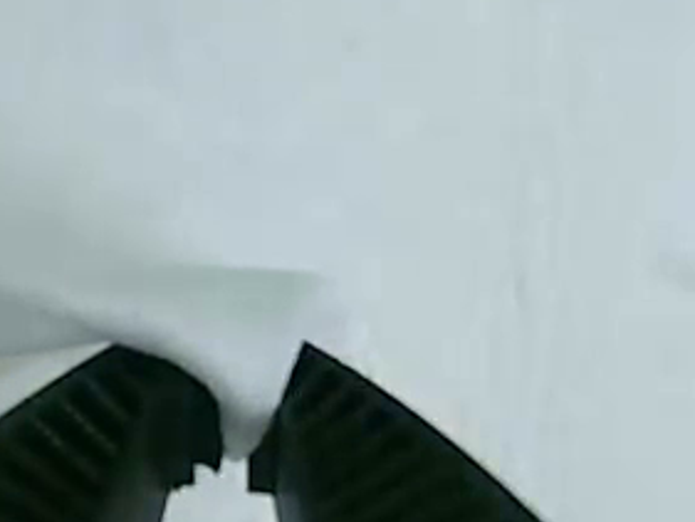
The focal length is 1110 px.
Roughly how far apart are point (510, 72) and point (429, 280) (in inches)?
2.41

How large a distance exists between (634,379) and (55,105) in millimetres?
145

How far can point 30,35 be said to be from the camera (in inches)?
10.08

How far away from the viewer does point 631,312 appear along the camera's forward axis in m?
0.262

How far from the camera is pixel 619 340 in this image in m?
0.259

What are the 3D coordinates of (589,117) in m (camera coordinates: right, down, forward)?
(0.060, -0.036, 0.278)

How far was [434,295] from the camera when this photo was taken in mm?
254

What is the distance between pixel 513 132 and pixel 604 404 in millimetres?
68

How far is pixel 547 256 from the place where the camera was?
26.3 cm

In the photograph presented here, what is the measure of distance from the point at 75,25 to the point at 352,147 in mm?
72

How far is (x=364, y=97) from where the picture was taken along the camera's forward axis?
268mm

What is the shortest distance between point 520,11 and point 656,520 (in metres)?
0.127

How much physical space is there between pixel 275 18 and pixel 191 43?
0.022m

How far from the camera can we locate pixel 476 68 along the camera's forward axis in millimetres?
277

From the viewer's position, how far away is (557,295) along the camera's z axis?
10.23 inches

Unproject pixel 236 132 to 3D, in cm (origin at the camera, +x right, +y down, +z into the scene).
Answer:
(-2.6, -3.0, 25.8)

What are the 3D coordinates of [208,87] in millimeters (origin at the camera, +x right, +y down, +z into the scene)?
(-33, -41, 261)

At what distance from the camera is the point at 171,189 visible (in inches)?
9.84
